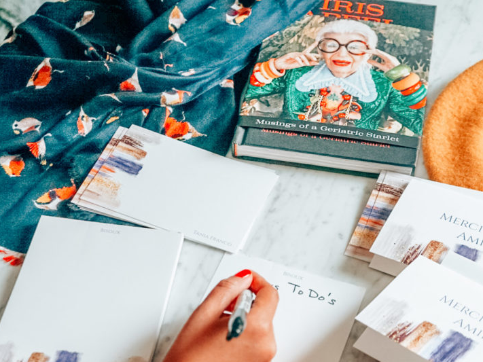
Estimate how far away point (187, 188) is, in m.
0.727
